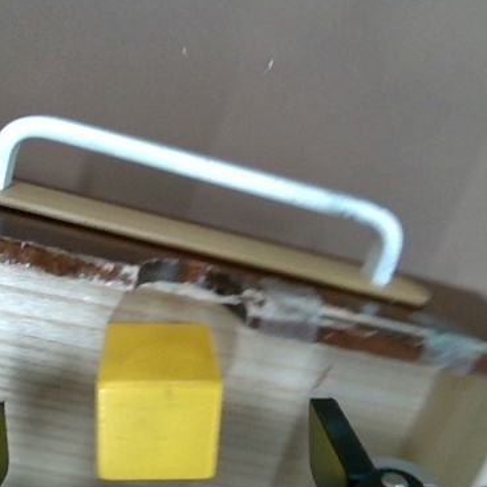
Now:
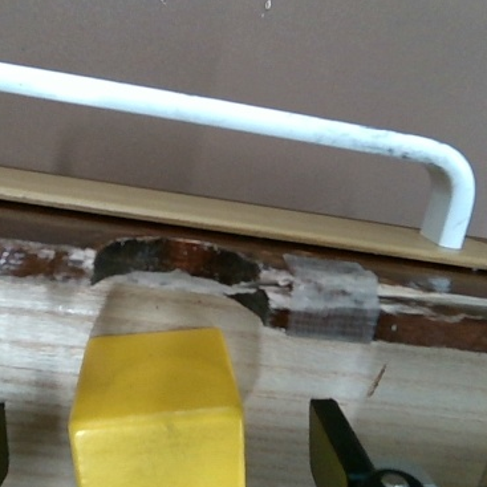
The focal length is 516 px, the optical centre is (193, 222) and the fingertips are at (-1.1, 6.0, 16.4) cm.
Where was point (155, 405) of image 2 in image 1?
[159, 375]
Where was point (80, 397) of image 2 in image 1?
[104, 365]
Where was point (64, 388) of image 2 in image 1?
[83, 359]
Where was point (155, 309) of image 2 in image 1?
[160, 306]
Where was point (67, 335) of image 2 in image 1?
[90, 319]
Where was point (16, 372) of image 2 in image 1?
[48, 344]
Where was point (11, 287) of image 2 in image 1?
[53, 279]
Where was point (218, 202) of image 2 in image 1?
[215, 233]
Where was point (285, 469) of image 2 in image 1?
[245, 438]
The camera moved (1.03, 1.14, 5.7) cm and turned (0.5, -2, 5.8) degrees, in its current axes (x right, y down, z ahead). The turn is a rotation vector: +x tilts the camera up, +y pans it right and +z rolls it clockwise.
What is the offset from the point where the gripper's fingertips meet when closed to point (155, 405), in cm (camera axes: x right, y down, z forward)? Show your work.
Match in image 1: (159, 375)
Lens distortion: small
Corrected for the turn = (159, 375) rotated by (-0.5, 2, -5.8) degrees = (193, 381)
Shift in x = 193 − 155 = 38 px
Pixels from centre = 193 − 193 = 0 px
Depth = (focal length × move right − pixels from centre × move ahead) / shift = (516 × 1.03 − 0 × 5.7) / 38 = (531.48 − 0) / 38 = 531.48 / 38 = 14.0 cm
Right of the camera = (x − centre x) × depth / focal length = (155 − 193) × 14.0 / 516 = -1.0 cm
Down from the camera = (y − centre y) × depth / focal length = (405 − 222) × 14.0 / 516 = 5.0 cm
From the fingertips = (right, down, depth) − fingertips = (-1.0, 5.0, 14.0) − (-1.1, 6.0, 16.4) = (0.1, -1.0, -2.4) cm
If I closed now, would that point be between the fingertips? maybe
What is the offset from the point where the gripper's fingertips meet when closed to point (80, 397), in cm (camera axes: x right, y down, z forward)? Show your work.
Match in image 1: (104, 365)
Lens distortion: small
Corrected for the turn = (104, 365) rotated by (-0.5, 2, -5.8) degrees = (137, 376)
Shift in x = 137 − 80 = 57 px
Pixels from centre = 137 − 193 = -56 px
Depth = (focal length × move right − pixels from centre × move ahead) / shift = (516 × 1.03 − (-56) × 5.7) / 57 = (531.48 − (-319.2)) / 57 = 850.68 / 57 = 14.9 cm
Right of the camera = (x − centre x) × depth / focal length = (80 − 193) × 14.9 / 516 = -3.3 cm
Down from the camera = (y − centre y) × depth / focal length = (397 − 222) × 14.9 / 516 = 5.1 cm
From the fingertips = (right, down, depth) − fingertips = (-3.3, 5.1, 14.9) − (-1.1, 6.0, 16.4) = (-2.2, -0.9, -1.5) cm
If I closed now, would that point be between the fingertips? maybe
